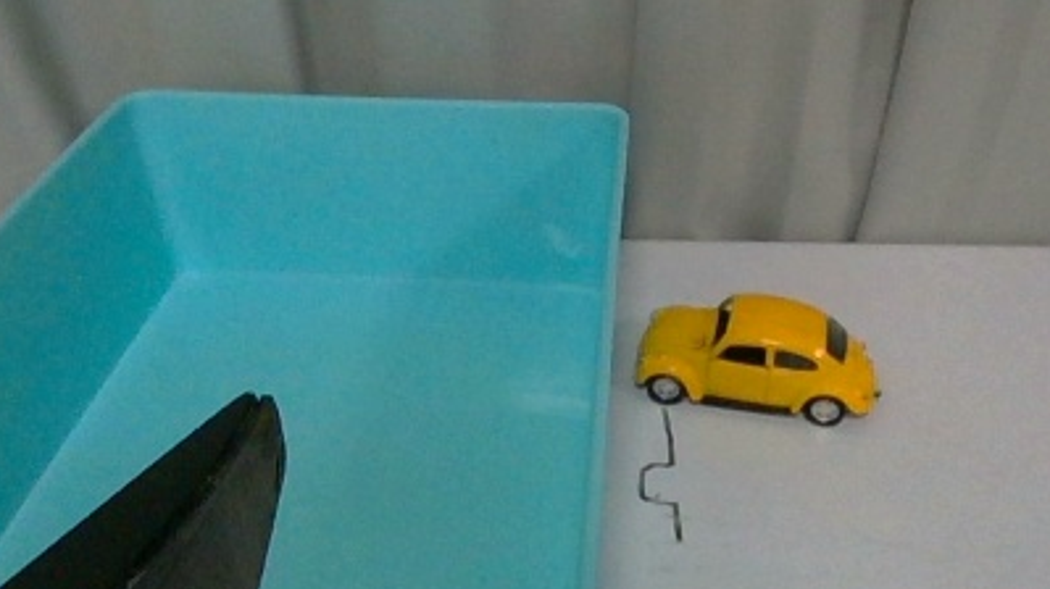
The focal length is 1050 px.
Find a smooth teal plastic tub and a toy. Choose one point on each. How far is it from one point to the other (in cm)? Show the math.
Smooth teal plastic tub: pixel (393, 269), depth ≈ 54.2 cm
Toy: pixel (756, 351), depth ≈ 45.1 cm
Gap across the image ≈ 17.5 cm
Depth gap = 54.2 - 45.1 = 9.1 cm
Straight-line distance = sqrt(gap across the image^2 + depth gap^2) = sqrt(17.5^2 + 9.1^2) = 19.7 cm
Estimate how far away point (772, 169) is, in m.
0.557
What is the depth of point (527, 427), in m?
0.455
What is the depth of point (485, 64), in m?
0.520
